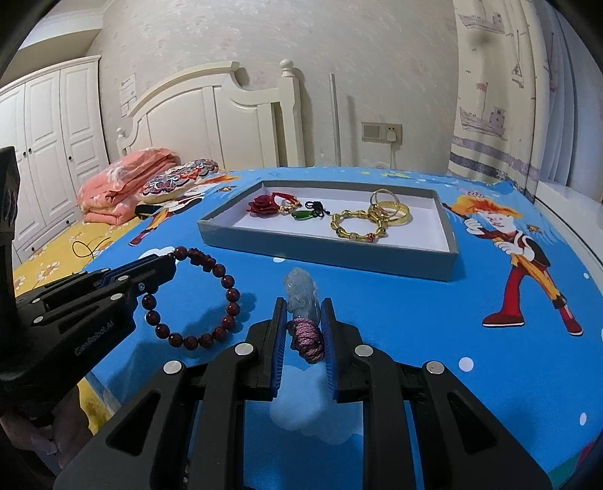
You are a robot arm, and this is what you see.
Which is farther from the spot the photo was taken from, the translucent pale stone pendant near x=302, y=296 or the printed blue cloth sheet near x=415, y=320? That's the printed blue cloth sheet.
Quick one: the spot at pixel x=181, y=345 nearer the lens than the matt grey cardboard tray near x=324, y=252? yes
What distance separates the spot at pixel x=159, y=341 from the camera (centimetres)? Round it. Looks like 16 centimetres.
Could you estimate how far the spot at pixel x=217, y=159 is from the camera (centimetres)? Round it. It's roughly 114 centimetres from the lens.
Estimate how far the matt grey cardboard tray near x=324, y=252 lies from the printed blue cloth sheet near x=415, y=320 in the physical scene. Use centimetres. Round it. approx 10 centimetres
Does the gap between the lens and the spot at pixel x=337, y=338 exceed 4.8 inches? no
